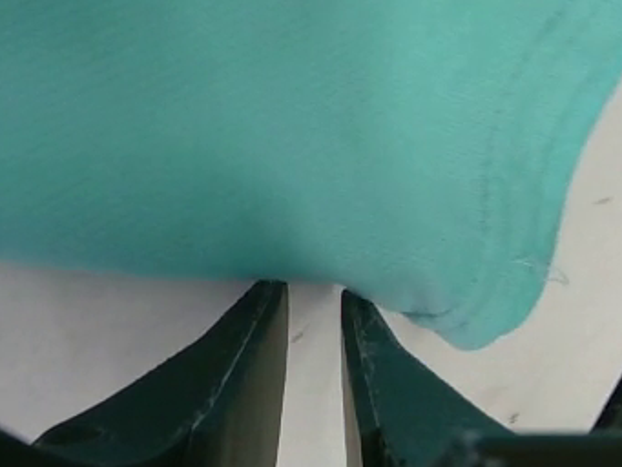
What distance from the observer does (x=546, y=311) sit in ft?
0.62

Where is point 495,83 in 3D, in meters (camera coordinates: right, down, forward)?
(0.037, -0.030, 0.141)

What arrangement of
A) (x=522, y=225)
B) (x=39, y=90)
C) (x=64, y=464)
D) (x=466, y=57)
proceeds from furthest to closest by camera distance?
(x=522, y=225)
(x=466, y=57)
(x=39, y=90)
(x=64, y=464)

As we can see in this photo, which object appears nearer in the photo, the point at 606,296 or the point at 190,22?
the point at 190,22

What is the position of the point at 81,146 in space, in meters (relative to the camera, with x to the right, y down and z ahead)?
(-0.039, -0.015, 0.122)

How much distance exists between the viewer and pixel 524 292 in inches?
6.91

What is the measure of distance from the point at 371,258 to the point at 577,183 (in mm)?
54

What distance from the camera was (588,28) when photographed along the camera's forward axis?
0.457 ft

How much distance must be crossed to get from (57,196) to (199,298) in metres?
0.04

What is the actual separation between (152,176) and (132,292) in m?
0.03

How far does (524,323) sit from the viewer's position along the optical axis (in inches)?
7.38

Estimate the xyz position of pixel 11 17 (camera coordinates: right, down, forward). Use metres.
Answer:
(-0.045, -0.033, 0.109)

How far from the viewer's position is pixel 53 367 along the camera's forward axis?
145mm

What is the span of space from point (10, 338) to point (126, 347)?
0.88 inches

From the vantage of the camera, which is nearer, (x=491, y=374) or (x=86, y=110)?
(x=86, y=110)

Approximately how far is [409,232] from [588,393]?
0.10 m

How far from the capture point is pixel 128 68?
0.389 feet

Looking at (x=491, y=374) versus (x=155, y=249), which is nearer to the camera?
(x=155, y=249)

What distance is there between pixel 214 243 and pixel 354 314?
0.04 metres

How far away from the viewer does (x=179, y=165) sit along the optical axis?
129mm

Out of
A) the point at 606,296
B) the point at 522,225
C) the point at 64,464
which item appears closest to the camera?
the point at 64,464

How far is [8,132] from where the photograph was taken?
117 millimetres

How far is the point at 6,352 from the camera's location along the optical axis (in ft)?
0.46
